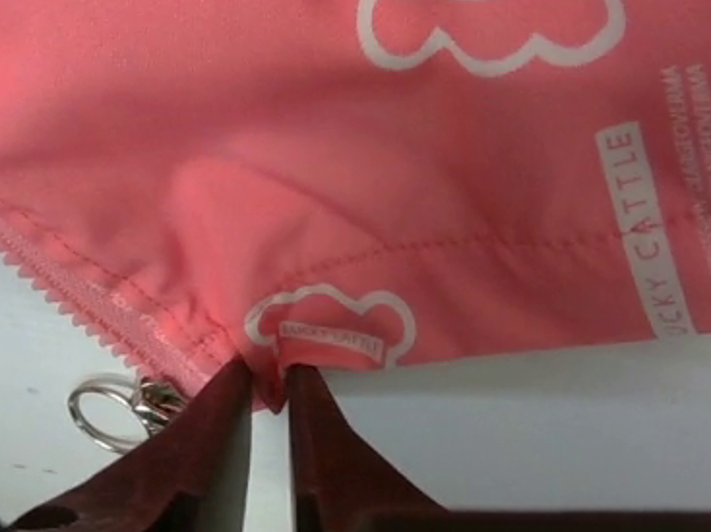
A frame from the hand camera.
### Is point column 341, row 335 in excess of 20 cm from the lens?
No.

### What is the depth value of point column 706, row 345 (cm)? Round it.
13 cm.

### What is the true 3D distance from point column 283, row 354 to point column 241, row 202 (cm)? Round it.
3 cm.

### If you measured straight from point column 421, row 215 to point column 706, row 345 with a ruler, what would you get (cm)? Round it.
6 cm.

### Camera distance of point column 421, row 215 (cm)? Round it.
12 cm.

